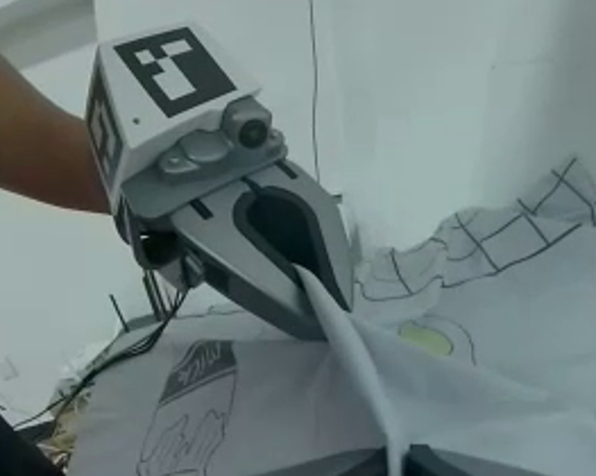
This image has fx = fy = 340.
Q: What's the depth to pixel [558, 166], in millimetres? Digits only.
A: 384
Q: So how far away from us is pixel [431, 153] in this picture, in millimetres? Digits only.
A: 696
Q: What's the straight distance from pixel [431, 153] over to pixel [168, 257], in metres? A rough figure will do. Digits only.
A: 0.63
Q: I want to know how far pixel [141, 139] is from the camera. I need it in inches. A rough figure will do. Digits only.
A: 7
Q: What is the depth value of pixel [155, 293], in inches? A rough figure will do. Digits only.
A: 49
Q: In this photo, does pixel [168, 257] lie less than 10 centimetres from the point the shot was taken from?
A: nope
